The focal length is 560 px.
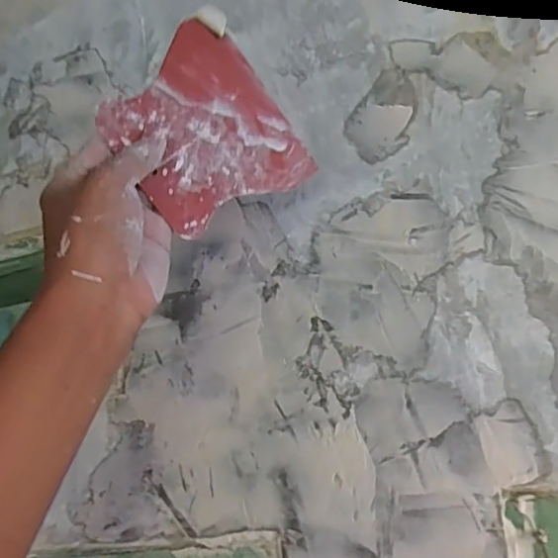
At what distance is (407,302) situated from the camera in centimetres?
39.6

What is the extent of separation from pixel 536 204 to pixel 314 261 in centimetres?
16.1

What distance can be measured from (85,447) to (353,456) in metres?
0.210

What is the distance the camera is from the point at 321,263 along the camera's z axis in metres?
0.422

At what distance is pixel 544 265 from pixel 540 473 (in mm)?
135

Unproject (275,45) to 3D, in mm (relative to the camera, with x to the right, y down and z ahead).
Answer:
(-3, -198, 471)

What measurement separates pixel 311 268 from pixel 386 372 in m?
0.095

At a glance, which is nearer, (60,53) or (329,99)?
(329,99)

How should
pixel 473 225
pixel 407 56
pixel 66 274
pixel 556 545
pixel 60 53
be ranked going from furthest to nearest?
1. pixel 60 53
2. pixel 407 56
3. pixel 473 225
4. pixel 556 545
5. pixel 66 274

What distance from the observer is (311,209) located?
1.419ft

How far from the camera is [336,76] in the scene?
0.450 m

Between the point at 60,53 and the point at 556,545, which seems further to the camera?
the point at 60,53

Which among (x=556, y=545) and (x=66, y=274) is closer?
(x=66, y=274)

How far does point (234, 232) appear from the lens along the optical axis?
17.62 inches

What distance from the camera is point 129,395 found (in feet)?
1.455

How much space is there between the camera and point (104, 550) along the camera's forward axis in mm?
422

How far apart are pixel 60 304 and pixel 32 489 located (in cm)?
9.0

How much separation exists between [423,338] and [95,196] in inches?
9.27

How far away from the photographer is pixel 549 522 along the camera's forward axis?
0.346 m

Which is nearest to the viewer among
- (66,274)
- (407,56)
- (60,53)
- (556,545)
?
(66,274)

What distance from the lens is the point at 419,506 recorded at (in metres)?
0.365

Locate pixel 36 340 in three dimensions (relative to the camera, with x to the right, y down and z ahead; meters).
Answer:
(-0.116, 0.029, 0.265)

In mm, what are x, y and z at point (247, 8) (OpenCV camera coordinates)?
(-27, -238, 489)
